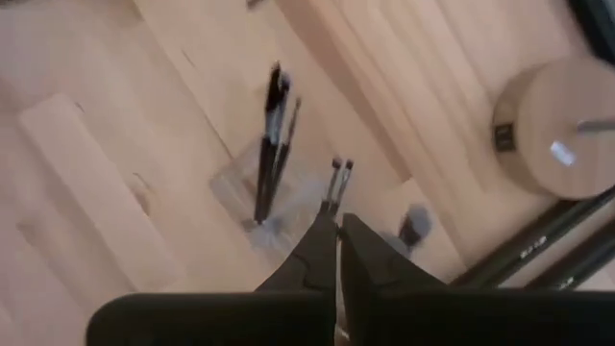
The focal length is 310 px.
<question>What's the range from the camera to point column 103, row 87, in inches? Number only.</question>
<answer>11</answer>
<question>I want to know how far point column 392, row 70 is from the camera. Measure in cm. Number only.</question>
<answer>31</answer>
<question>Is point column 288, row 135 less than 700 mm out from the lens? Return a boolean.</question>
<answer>true</answer>
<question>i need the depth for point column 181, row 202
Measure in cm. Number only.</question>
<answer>28</answer>
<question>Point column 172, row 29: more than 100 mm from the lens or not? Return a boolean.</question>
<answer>true</answer>
